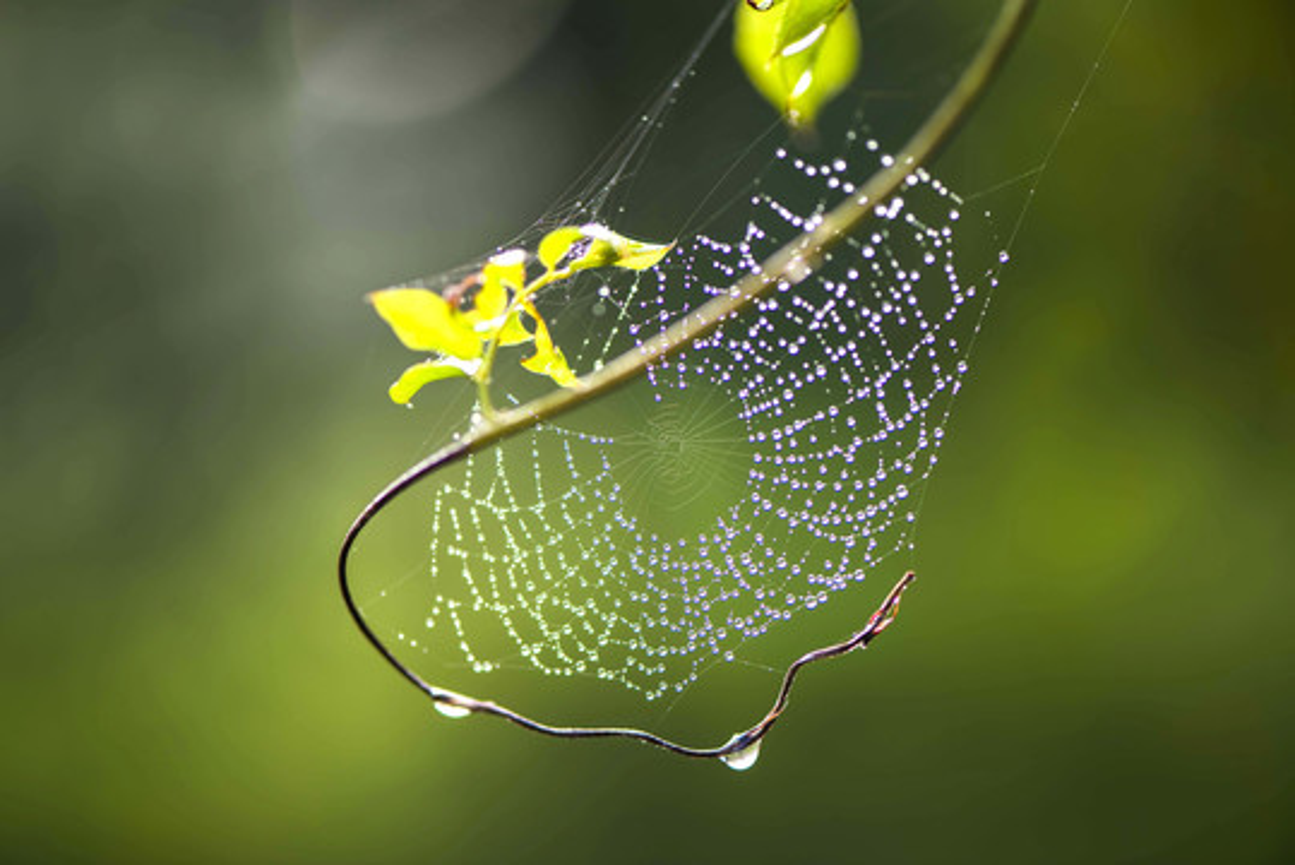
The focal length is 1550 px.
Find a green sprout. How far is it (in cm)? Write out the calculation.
Pixel: (500, 311)
Edges: (390, 388), (671, 243)
Size in the image = sqrt((671 - 390)^2 + (388 - 243)^2) = 316 px
True size ≈ 3.4 cm
Depth = focal length * true size / size in the image = 1550 * 3.4 / 316 = 16.7 cm
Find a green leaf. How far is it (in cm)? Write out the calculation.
Pixel: (426, 323)
Edges: (371, 294), (481, 352)
Size in the image = sqrt((481 - 371)^2 + (352 - 294)^2) = 124 px
True size ≈ 1.3 cm
Depth = focal length * true size / size in the image = 1550 * 1.3 / 124 = 16.2 cm
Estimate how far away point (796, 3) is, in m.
0.18
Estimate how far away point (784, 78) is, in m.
0.19
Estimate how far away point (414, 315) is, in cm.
16.5
